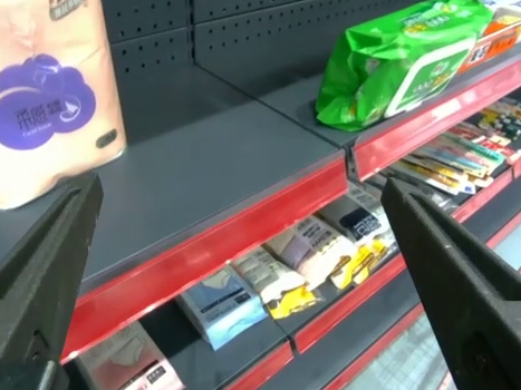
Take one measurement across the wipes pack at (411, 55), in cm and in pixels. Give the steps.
Actual size ≈ 19.9 cm
Edges: (319, 92), (487, 26)
Size in pixels = √((487 − 319)² + (92 − 26)²) = 180 px
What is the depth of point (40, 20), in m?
0.270
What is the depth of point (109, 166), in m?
0.387
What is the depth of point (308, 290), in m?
0.739
